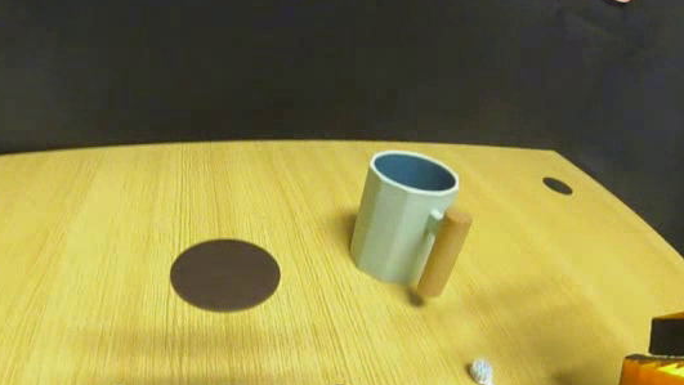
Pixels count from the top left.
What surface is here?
It's a light wood-grain tabletop with a black backdrop behind it.

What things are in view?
Mug, two dark discs, small whitish object, part of gripper

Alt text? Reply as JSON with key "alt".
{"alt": "A pale blue-green mug with a brown handle on a light wood-grain table, near a dark round disc, against a black background."}

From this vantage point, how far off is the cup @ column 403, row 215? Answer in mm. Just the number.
293

